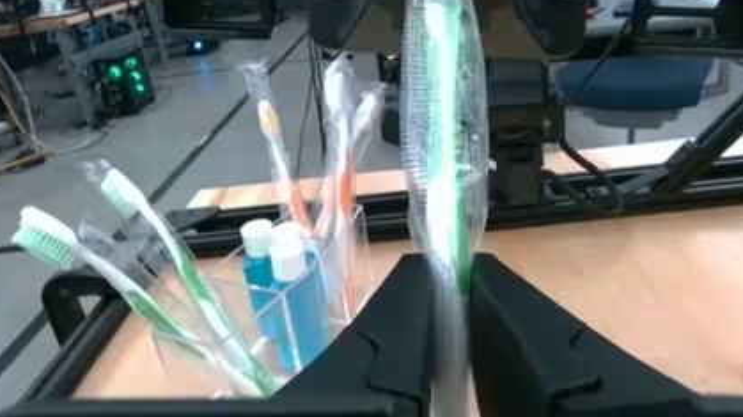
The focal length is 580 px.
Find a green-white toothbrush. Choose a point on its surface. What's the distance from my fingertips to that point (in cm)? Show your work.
Where the fingertips would meet: at (442, 275), depth ~ 11.0 cm
Green-white toothbrush: at (437, 116), depth ~ 10.6 cm
Ahead = object depth - fingertip depth = 10.6 - 11.0 = -0.4 cm
Right of the fingertips ~ -0.1 cm
Down from the fingertips ~ -3.0 cm
Straight-line distance = sqrt(ahead**2 + right**2 + down**2) = sqrt((-0.4)**2 + (-0.1)**2 + (-3.0)**2) = 3.0 cm
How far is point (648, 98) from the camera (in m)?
1.847
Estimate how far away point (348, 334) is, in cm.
7.3
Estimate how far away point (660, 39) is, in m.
0.174
